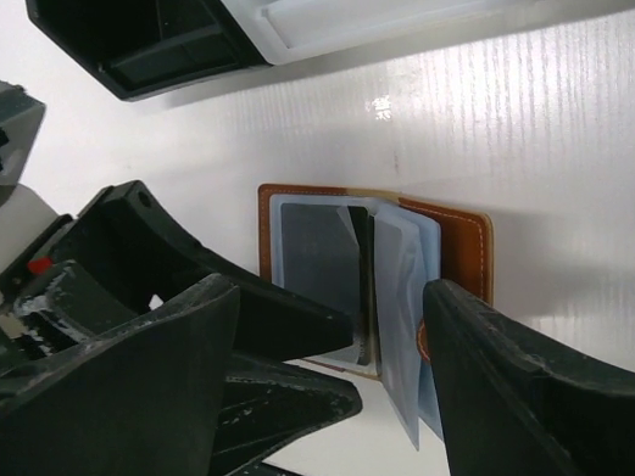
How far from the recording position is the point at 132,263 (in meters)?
0.208

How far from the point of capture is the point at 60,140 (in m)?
0.403

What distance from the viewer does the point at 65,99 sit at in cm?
38.9

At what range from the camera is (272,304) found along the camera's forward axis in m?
0.217

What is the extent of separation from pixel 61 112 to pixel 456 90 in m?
0.331

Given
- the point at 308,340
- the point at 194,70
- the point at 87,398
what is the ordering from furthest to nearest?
1. the point at 194,70
2. the point at 308,340
3. the point at 87,398

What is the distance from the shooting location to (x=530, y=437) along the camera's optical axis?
2.76 inches

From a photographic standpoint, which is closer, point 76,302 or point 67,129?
point 76,302

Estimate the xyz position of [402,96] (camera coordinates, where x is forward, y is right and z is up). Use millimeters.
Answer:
(224, 41, 67)

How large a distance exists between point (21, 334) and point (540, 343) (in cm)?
15.0

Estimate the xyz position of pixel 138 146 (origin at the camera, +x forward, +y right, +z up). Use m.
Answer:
(0.345, -0.128, 0.065)

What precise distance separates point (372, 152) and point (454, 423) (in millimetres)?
152

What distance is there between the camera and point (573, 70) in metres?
0.182

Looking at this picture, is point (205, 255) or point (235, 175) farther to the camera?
point (235, 175)

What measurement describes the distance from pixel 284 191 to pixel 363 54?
86 mm

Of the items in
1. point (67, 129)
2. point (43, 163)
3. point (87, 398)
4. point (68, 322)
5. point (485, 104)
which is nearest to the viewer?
point (87, 398)

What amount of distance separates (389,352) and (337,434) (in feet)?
0.299

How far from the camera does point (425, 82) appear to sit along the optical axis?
217mm

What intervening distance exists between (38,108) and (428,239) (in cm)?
14.2

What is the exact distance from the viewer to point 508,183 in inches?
7.99

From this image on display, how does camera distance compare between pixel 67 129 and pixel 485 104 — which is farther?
pixel 67 129

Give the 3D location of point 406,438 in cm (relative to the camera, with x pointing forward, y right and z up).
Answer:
(25.5, 4.8, -10.8)

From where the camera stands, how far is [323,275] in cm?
26.2
